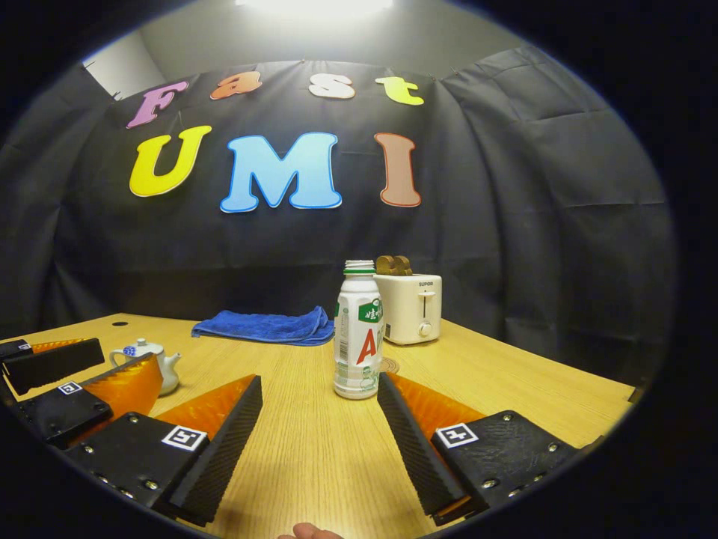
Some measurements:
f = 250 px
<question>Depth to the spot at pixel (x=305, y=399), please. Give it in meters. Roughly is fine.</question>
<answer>0.25</answer>
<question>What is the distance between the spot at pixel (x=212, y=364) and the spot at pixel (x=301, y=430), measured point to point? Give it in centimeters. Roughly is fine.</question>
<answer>23</answer>
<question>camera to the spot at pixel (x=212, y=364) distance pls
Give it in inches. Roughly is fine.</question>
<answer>13</answer>
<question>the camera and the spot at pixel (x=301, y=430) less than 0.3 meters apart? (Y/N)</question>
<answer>Y</answer>
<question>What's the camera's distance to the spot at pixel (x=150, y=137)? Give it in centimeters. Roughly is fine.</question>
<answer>50</answer>
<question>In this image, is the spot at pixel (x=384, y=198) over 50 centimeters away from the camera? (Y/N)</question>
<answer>Y</answer>
